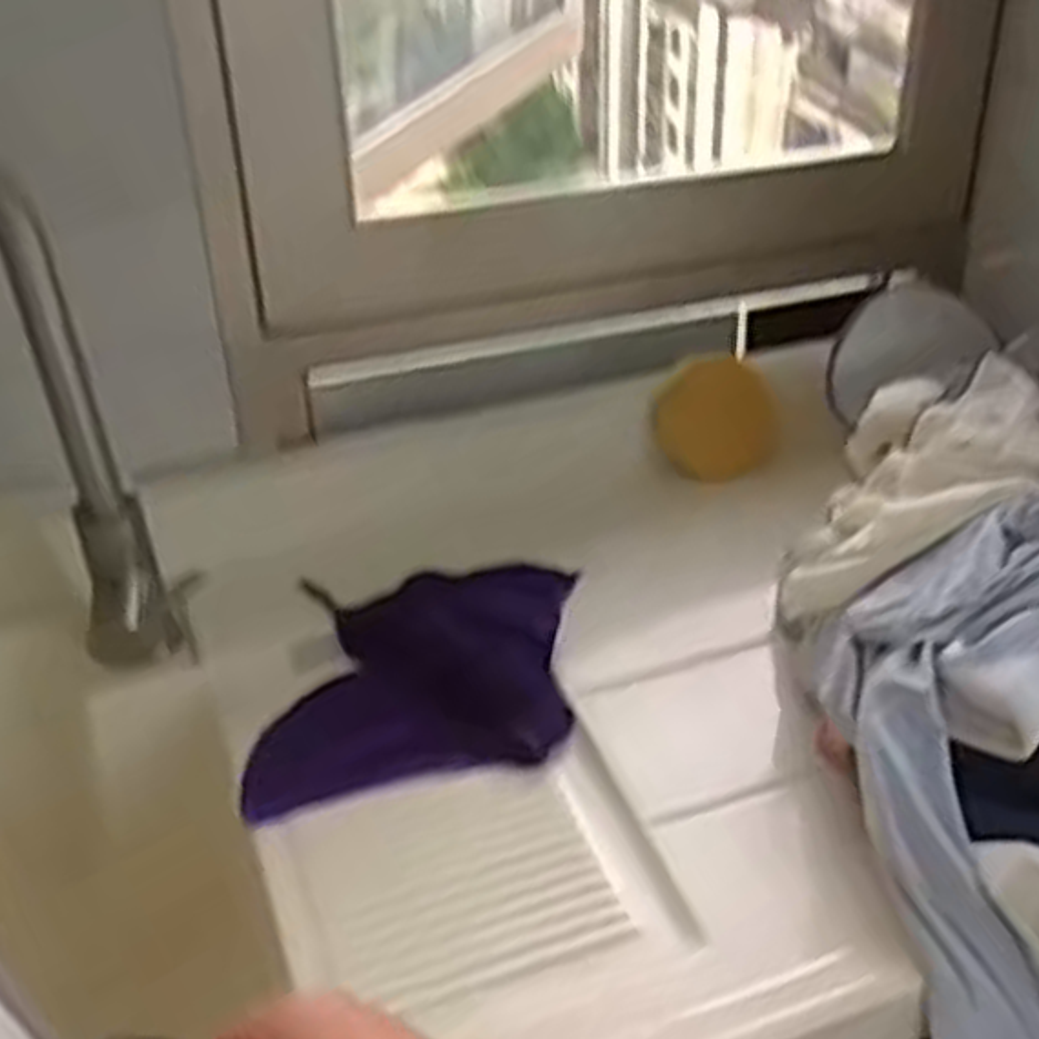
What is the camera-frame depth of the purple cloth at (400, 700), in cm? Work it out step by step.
Opposite edges: (242, 783), (572, 712)
Actual size across the line of sight: about 23.9 cm
Apparent size = sqrt((572 - 242)^2 + (783 - 712)^2) = 338 px
Focal length: about 1380 px
Distance = focal length * actual size / apparent size = 1380 * 23.9 / 338 = 97.6 cm
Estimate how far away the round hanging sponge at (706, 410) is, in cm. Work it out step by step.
Opposite edges: (649, 421), (778, 421)
Actual size across the line of sight: about 11.4 cm
Apparent size = 778 - 649 = 129 px
Distance = focal length * actual size / apparent size = 1380 * 11.4 / 129 = 122.0 cm
